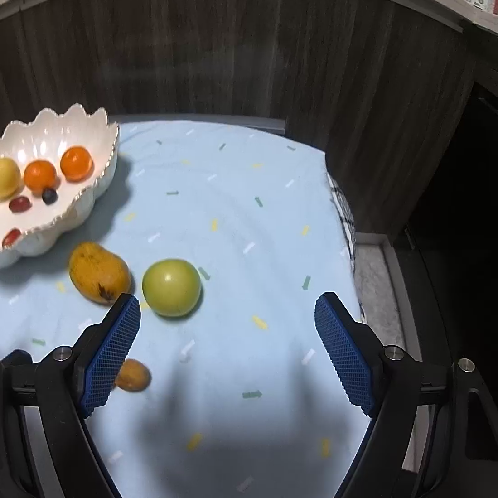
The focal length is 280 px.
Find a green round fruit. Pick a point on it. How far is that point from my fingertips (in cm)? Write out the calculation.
Where the fingertips would meet: pixel (229, 298), depth: about 12.9 cm
Green round fruit: pixel (171, 282), depth: about 20.2 cm
Ahead = object depth - fingertip depth = 20.2 - 12.9 = 7.3 cm
Right of the fingertips: about -4.2 cm
Down from the fingertips: about 0.8 cm
Total distance = sqrt(ahead^2 + right^2 + down^2) = sqrt(7.3^2 + (-4.2)^2 + 0.8^2) = 8.5 cm
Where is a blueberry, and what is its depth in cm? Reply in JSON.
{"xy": [50, 194], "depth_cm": 29.6}
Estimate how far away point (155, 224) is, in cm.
29.1
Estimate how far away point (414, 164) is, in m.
0.585
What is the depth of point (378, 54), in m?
0.410
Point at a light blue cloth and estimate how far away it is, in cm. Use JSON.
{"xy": [274, 249], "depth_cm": 26.9}
